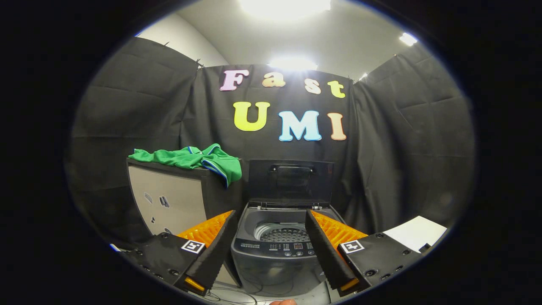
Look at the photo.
what is distance of the point at (268, 96) to the camera Answer: 115.4 centimeters
Please tell me the depth of the green garment at pixel (192, 160) as seen from the camera. Answer: 29.1 centimeters
Less than 10 centimeters from the camera: is that where the dark cabinet at pixel (173, 199) is? Answer: no
Verify: the drum at pixel (283, 233) has smaller depth from the camera than the point at (311, 65). Answer: yes
